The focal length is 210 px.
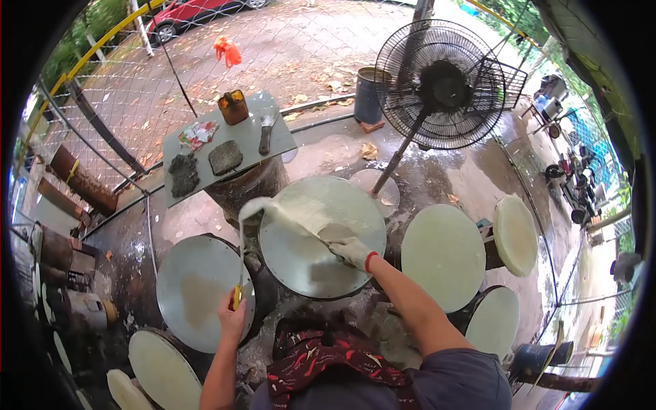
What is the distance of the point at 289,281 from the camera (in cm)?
58.1

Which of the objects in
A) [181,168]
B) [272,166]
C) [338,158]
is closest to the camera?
[181,168]

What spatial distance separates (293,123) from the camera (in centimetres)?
181.0

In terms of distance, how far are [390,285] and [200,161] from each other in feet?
2.174

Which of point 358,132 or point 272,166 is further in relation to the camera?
point 358,132

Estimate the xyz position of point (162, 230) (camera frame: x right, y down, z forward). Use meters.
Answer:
(-1.398, 0.185, 1.329)

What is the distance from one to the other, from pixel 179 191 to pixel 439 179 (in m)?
1.978

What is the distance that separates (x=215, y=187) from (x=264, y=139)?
0.725 ft

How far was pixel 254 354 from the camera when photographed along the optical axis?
3.683ft

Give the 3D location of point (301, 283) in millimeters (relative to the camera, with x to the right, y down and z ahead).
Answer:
(-81, 216, 578)

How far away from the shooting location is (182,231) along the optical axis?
1.391m

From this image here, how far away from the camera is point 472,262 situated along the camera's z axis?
65.2cm

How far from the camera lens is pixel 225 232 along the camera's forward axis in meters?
1.419

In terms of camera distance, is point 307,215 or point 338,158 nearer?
point 307,215

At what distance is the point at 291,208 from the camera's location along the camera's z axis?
65.2cm

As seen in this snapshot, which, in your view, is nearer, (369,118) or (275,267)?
(275,267)

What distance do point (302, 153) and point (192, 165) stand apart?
118.6 centimetres

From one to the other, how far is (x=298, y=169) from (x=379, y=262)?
50.15 inches

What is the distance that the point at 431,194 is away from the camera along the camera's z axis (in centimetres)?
170.9

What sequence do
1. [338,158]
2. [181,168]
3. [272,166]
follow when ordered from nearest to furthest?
[181,168], [272,166], [338,158]

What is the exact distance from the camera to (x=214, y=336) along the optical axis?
47.0 cm

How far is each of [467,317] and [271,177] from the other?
93.9 cm

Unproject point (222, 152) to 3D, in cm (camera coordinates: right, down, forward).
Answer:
(-34.8, -18.0, 60.0)
